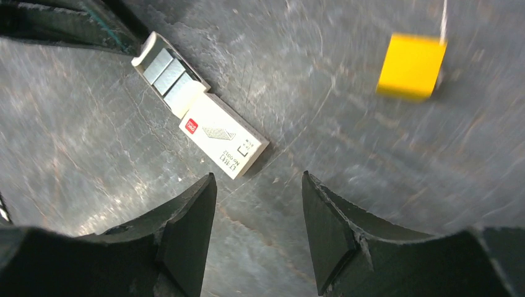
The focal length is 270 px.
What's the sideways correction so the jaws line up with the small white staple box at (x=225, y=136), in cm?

2.2 cm left.

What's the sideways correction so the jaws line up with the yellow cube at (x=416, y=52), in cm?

7.7 cm right.

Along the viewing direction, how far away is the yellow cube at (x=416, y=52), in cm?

12.9 cm.

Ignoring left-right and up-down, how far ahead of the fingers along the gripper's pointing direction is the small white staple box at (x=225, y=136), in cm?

3.4 cm.

